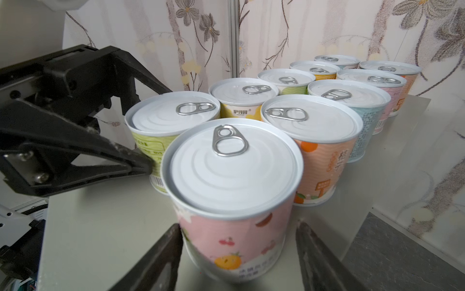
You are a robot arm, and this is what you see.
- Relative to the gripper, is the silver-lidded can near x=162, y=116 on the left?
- yep
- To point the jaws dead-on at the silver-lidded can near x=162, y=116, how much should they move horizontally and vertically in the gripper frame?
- 0.06 metres to the left / 0.04 metres up
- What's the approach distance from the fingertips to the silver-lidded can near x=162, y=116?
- roughly 0.07 metres
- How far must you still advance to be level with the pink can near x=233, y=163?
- roughly 0.01 metres
